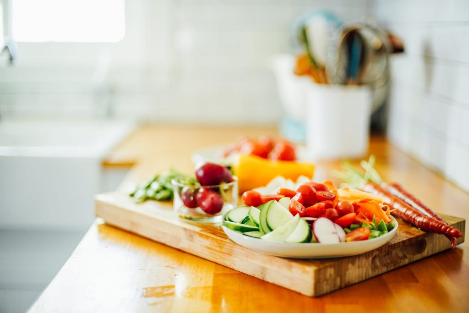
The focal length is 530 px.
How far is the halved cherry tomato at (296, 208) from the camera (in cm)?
89.1
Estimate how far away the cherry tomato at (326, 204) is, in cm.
89.4
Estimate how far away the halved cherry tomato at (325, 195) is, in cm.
92.5
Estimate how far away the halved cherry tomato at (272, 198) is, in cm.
96.2
